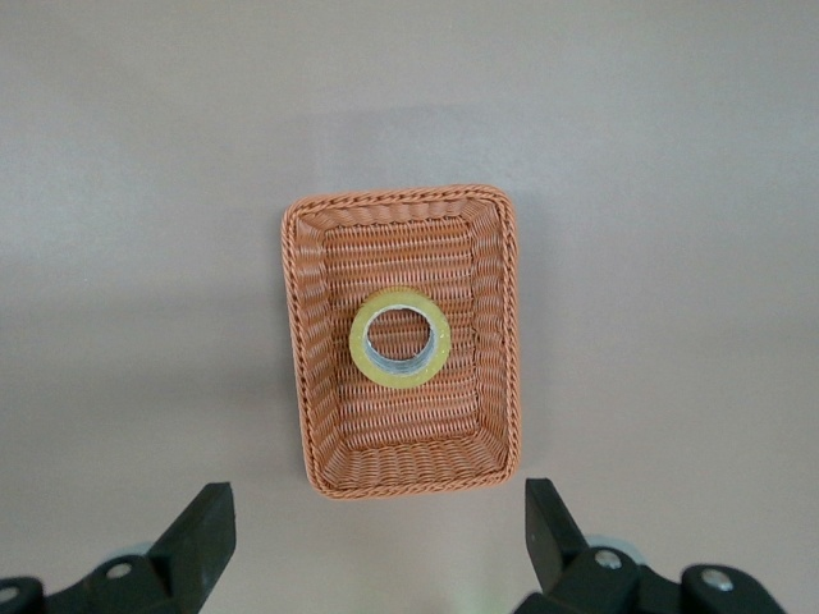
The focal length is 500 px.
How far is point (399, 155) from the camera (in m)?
0.564
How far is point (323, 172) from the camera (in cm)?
56.4
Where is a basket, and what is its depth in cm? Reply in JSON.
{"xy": [444, 434], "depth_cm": 61.8}
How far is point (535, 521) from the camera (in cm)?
13.4
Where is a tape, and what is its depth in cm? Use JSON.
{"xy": [393, 374], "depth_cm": 55.5}
